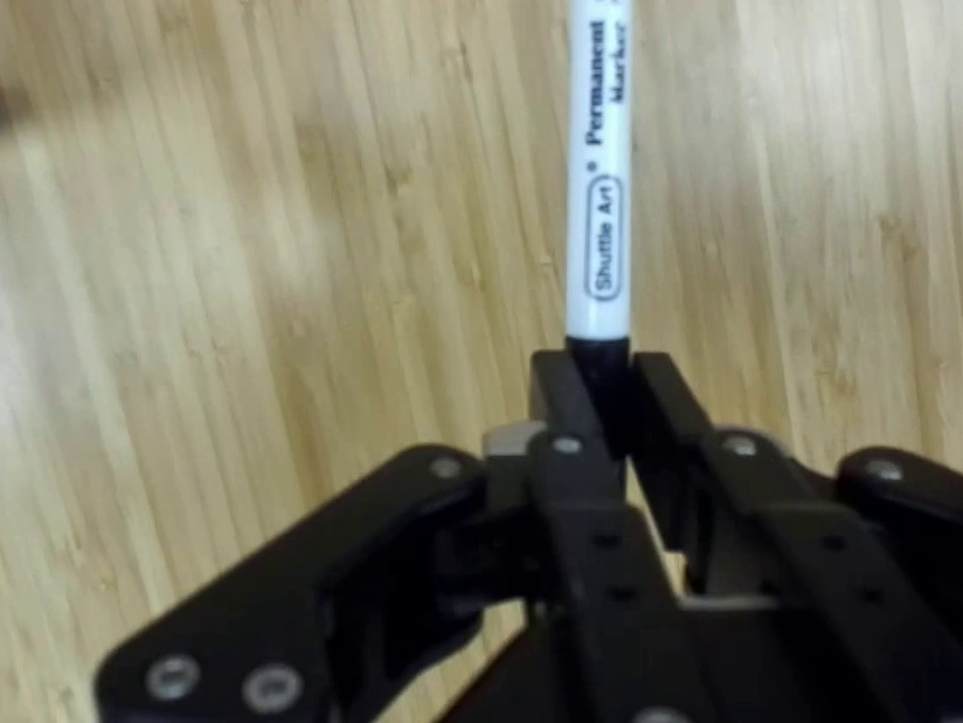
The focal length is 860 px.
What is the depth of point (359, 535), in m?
0.105
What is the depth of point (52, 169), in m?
0.247
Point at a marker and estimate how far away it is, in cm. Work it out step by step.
Pixel: (612, 104)
Endpoints: (568, 149), (630, 149)
Size in pixels = 630 - 568 = 62 px
Physical size: about 1.1 cm
Distance = focal length * physical size / size in pixels = 860 * 1.1 / 62 = 15.3 cm
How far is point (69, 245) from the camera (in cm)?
25.1
